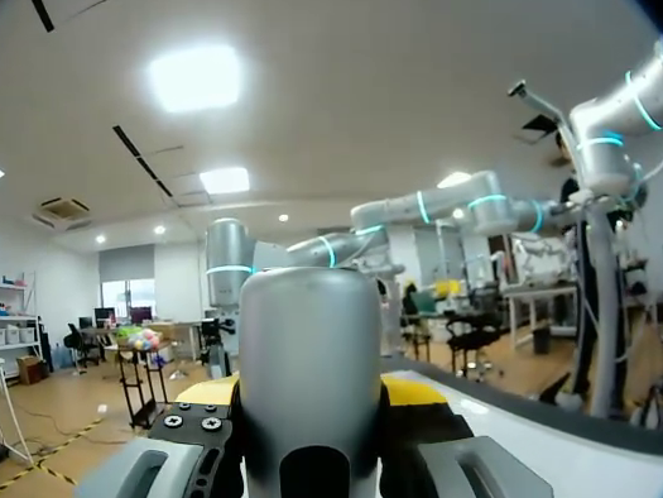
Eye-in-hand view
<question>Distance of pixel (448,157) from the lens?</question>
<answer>approx. 332 cm</answer>
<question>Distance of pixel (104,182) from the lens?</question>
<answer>approx. 234 cm</answer>
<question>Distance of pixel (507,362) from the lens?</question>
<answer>approx. 236 cm</answer>
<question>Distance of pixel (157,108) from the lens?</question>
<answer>approx. 163 cm</answer>
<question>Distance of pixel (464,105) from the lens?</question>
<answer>approx. 219 cm</answer>
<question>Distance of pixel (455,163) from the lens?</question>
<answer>approx. 354 cm</answer>
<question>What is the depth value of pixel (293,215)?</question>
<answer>approx. 481 cm</answer>
